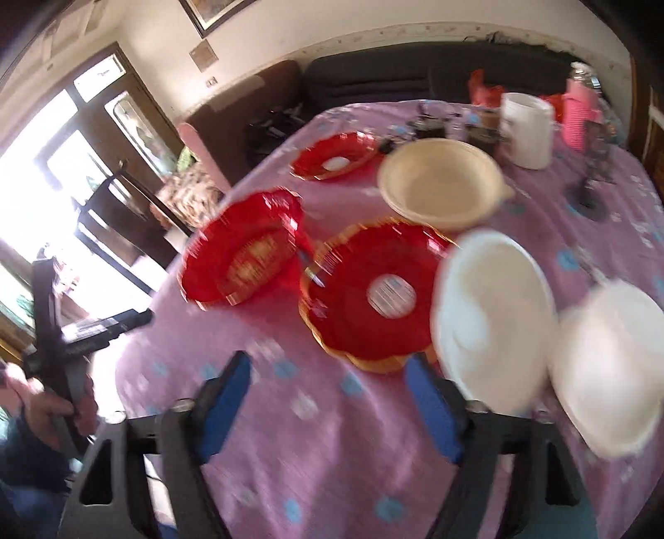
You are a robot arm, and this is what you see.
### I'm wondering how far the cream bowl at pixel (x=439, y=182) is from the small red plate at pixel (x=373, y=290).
18 cm

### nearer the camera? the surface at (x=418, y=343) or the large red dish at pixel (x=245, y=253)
the surface at (x=418, y=343)

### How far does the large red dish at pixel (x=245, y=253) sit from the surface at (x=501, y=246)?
33 cm

